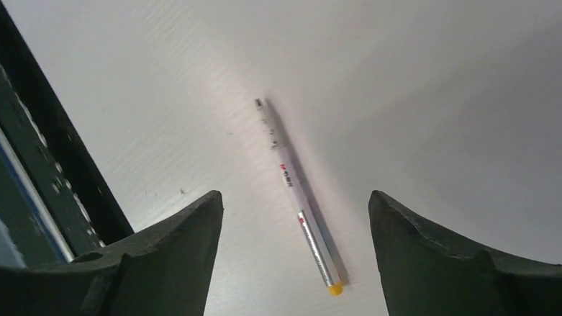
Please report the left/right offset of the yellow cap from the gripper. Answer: Right: 25 mm.
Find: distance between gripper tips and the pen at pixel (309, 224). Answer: 58 mm.
